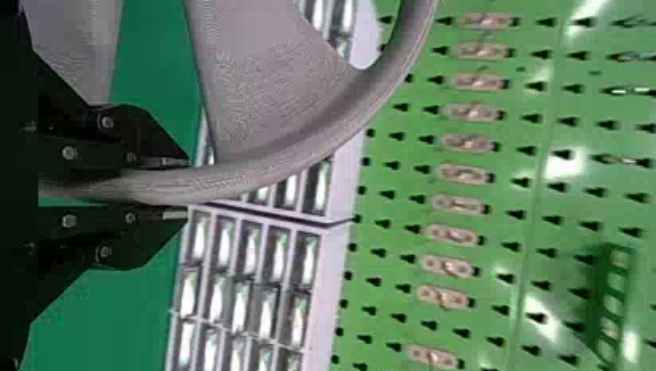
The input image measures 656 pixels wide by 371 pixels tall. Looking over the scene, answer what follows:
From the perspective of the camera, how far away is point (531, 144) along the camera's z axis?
52.3 cm

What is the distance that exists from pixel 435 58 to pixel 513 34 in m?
0.12

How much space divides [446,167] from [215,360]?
453 millimetres

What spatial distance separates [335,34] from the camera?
0.45 m

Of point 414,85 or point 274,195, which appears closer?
point 274,195

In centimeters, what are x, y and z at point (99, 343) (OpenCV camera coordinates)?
(-28.4, 19.6, 42.0)

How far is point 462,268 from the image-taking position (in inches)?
21.31

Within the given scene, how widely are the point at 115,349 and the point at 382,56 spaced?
493mm

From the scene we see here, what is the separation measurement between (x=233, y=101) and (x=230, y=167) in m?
0.03

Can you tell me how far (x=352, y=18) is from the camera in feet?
1.47

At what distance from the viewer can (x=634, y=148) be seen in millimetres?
486

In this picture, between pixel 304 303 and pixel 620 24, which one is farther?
pixel 620 24

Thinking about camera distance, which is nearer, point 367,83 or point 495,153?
point 367,83

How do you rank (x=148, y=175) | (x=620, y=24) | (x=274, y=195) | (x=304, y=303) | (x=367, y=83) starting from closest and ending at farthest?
(x=148, y=175), (x=367, y=83), (x=304, y=303), (x=274, y=195), (x=620, y=24)

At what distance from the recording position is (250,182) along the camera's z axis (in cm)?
13.6

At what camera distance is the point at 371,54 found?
553mm

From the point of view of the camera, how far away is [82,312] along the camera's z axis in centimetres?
39.1

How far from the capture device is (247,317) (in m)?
0.47

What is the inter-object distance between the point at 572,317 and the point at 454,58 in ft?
1.42

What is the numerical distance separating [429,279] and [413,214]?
108mm

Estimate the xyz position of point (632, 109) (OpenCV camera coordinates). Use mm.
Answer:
(436, -109, 489)

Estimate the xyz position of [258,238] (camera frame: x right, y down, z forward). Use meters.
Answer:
(-0.095, 0.072, 0.470)

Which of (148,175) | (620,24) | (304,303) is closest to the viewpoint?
(148,175)
